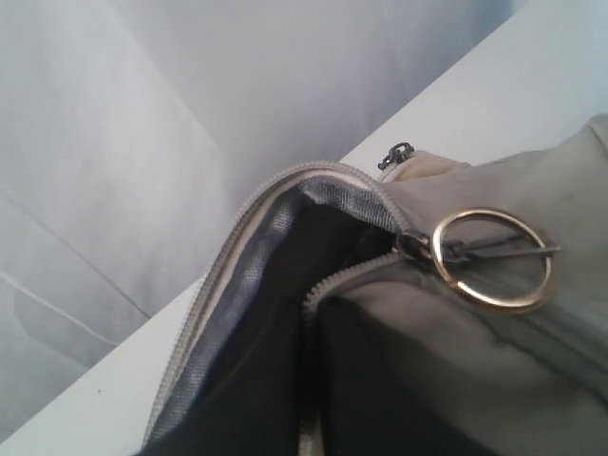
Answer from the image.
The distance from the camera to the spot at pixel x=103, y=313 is 45.8 cm.
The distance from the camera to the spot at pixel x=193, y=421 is 6.7 cm.
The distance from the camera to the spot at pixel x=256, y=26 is 40.1 cm.
